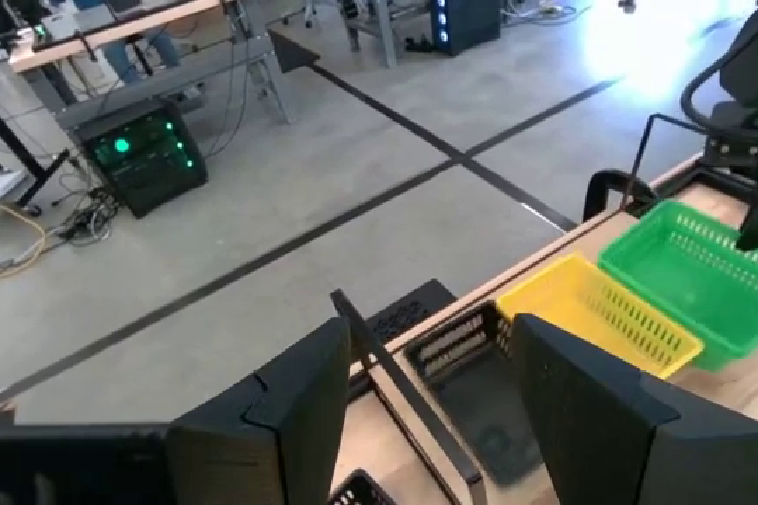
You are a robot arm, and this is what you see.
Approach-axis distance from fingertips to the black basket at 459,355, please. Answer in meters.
Approximately 0.333 meters
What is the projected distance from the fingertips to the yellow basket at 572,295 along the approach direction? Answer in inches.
Approximately 14.4 inches
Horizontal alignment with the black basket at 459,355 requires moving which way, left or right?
Right
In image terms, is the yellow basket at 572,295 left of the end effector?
No
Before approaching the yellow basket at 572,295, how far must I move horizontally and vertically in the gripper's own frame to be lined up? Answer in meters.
Right by 0.194 meters and down by 0.158 meters
